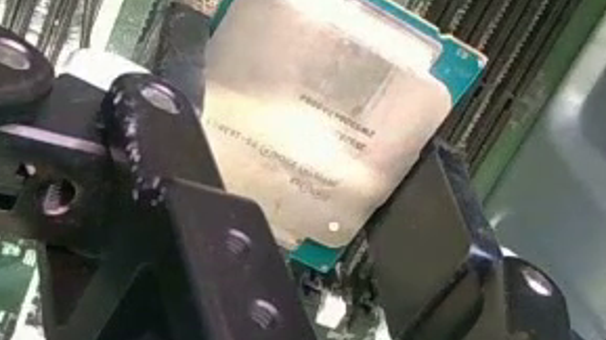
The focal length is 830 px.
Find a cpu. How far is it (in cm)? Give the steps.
Position in the image: (334, 118)
Edge pixels: (205, 46), (410, 169)
Size in the image = sqrt((410 - 205)**2 + (169 - 46)**2) = 239 px
Real size ~ 4.4 cm
Depth = focal length * real size / size in the image = 830 * 4.4 / 239 = 15.3 cm
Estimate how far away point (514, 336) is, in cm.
10.6
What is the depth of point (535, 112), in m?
0.245
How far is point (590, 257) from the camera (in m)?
0.206
